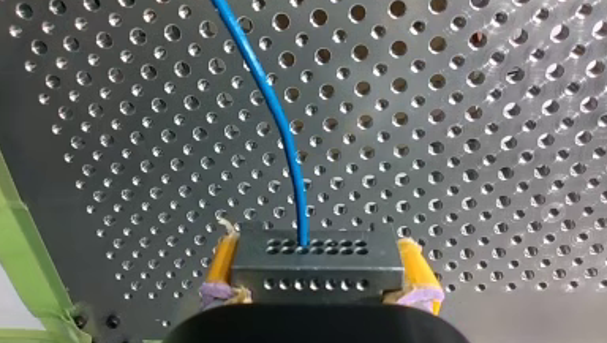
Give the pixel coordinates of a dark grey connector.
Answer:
(315,269)

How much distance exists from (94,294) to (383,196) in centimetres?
23.8

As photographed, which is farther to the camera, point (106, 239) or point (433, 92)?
point (106, 239)

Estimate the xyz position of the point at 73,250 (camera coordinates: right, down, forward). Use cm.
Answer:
(-16.8, 5.8, 35.1)

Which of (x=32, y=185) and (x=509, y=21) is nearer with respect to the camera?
(x=509, y=21)

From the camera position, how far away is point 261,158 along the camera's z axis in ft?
0.969

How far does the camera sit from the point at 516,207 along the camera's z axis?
0.960ft

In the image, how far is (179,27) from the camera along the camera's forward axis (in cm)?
26.1

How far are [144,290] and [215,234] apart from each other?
83 millimetres

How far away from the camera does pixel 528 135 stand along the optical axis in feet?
0.881

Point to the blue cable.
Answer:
(267,98)

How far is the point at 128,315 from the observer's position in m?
0.379

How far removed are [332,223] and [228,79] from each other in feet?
0.375

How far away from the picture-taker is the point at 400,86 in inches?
10.55

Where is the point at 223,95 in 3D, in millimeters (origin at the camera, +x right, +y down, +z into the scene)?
(-47, -45, 282)

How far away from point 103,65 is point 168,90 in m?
0.038

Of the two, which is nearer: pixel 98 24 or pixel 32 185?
pixel 98 24

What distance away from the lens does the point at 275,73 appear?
268 mm

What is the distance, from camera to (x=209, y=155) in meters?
0.298
